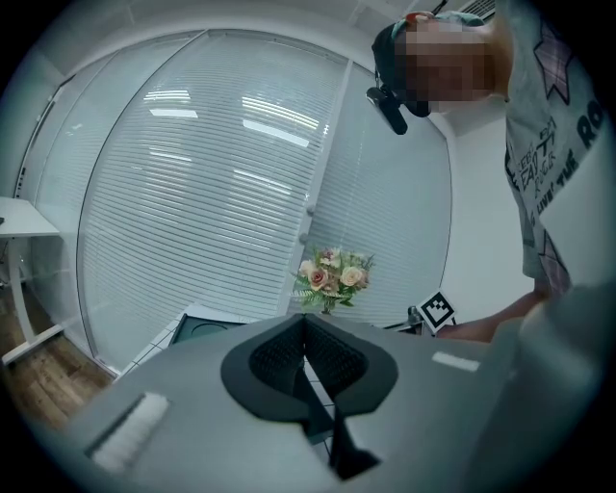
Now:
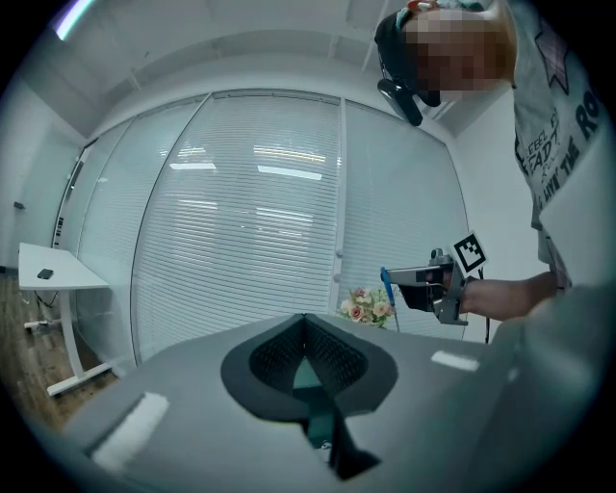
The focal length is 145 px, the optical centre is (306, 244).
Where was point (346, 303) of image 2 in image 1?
[307, 264]
